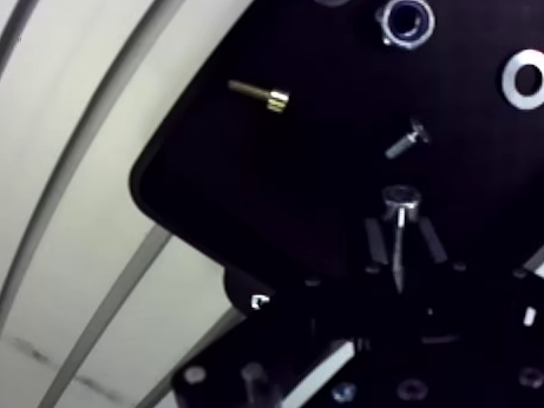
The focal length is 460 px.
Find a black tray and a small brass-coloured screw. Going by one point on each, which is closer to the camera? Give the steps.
Black tray: at (290, 192), depth ≈ 17.4 cm
Small brass-coloured screw: at (260, 93), depth ≈ 14.9 cm
Compare the depths: 14.9 < 17.4
Closer: small brass-coloured screw
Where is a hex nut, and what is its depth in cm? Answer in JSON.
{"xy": [406, 20], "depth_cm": 14.3}
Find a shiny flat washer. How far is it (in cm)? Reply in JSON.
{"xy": [526, 78], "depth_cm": 15.9}
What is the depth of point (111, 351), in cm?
21.2
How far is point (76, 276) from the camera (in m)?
0.189
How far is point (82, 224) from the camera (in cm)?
17.8
